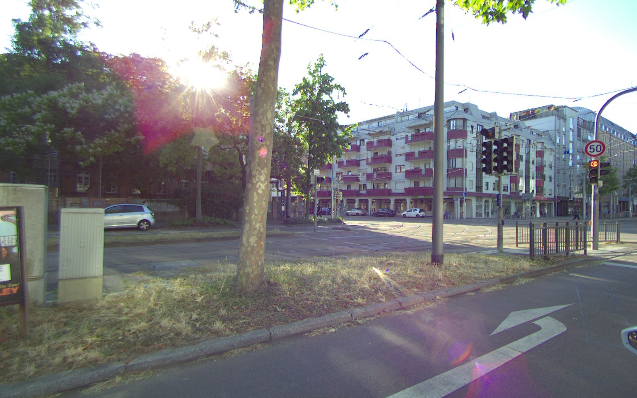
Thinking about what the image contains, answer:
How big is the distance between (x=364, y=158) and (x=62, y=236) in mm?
59579

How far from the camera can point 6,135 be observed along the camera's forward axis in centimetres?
1878

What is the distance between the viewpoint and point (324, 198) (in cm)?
7580

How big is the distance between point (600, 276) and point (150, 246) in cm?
1280

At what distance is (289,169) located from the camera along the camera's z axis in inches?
1093

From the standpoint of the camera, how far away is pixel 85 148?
20.6m

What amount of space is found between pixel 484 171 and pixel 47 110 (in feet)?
77.3

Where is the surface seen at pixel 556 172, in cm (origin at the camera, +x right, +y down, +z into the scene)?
(5228, -622, 7251)

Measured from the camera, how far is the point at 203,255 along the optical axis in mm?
9659

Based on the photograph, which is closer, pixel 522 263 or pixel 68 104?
pixel 522 263

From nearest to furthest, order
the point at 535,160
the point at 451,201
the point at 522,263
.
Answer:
1. the point at 522,263
2. the point at 451,201
3. the point at 535,160

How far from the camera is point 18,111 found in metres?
19.3

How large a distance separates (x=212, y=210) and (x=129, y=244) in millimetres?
15947

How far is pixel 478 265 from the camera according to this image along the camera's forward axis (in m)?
6.94

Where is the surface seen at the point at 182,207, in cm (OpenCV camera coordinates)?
(-1108, 44, 2613)

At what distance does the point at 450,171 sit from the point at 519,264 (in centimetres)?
4451

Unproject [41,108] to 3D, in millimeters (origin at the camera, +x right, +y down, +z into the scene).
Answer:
(-15834, -5031, 18491)

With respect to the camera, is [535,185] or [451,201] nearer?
[451,201]

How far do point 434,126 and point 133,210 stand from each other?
60.6 feet

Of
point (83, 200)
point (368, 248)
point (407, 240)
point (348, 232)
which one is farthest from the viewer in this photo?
point (83, 200)

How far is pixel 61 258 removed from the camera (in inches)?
162

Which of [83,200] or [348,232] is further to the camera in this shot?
[83,200]

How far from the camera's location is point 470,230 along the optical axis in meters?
20.4
